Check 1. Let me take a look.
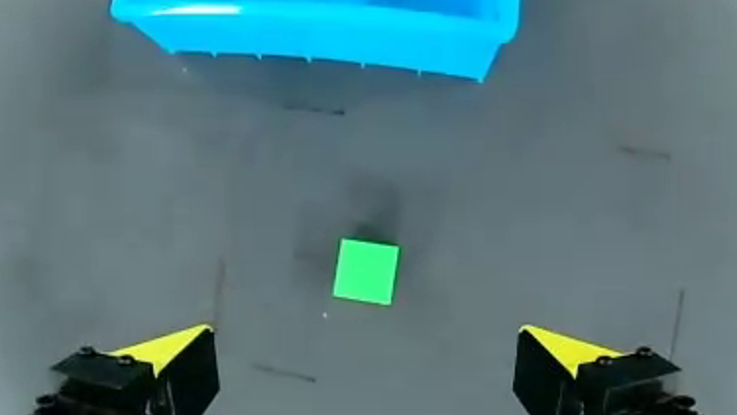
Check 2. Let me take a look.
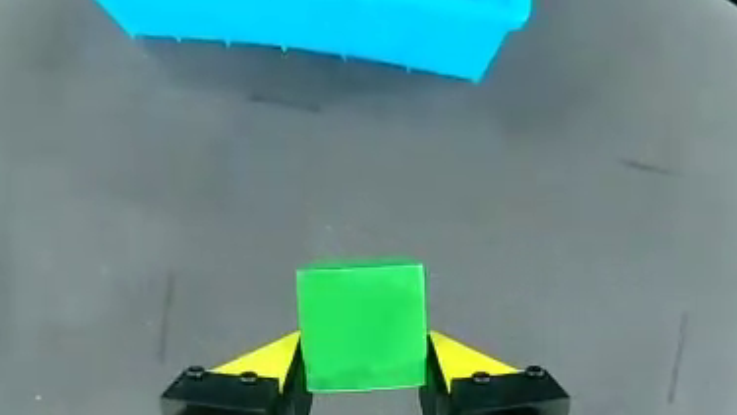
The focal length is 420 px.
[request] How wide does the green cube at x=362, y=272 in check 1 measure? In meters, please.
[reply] 0.030
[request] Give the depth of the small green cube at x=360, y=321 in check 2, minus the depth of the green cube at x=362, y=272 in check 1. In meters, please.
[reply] -0.100
